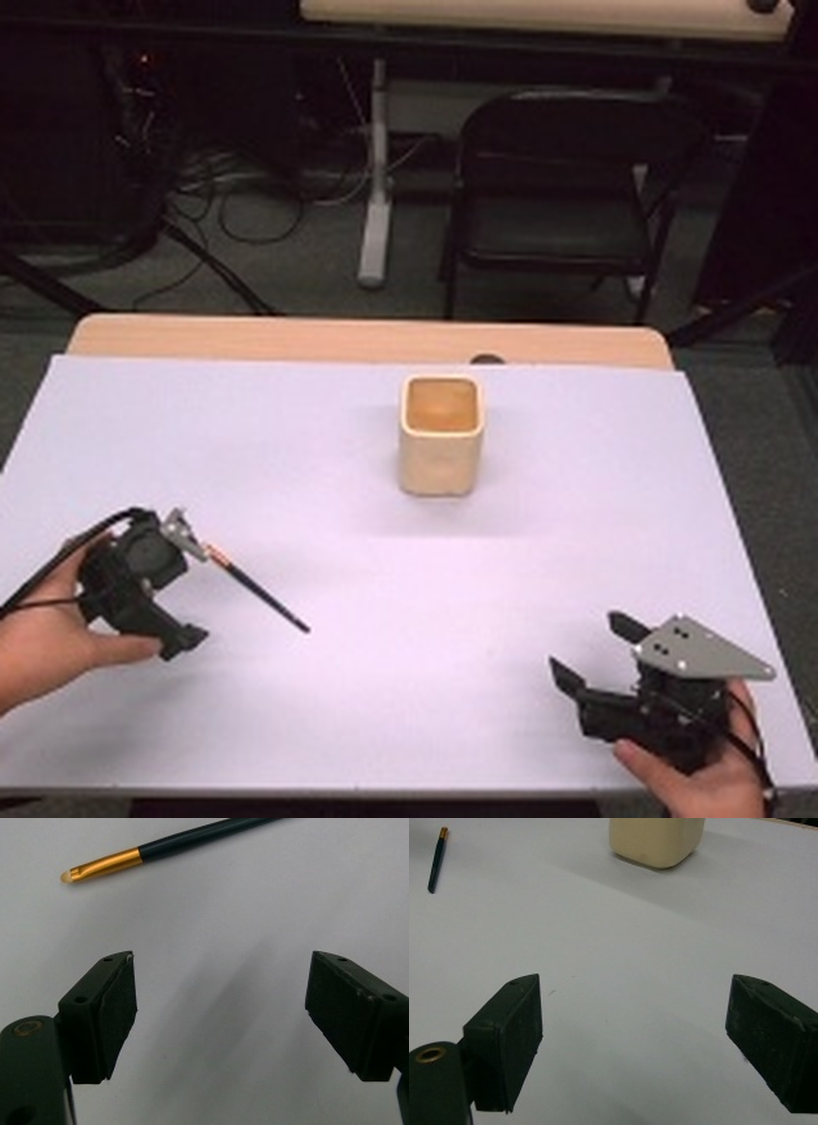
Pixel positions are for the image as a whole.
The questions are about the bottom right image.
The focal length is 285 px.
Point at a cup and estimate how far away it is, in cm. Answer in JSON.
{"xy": [656, 840], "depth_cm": 26.7}
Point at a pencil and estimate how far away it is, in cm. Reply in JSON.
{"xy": [435, 860], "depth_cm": 29.9}
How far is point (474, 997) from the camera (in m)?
0.185
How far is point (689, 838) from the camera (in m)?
0.277
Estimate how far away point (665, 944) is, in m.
0.220
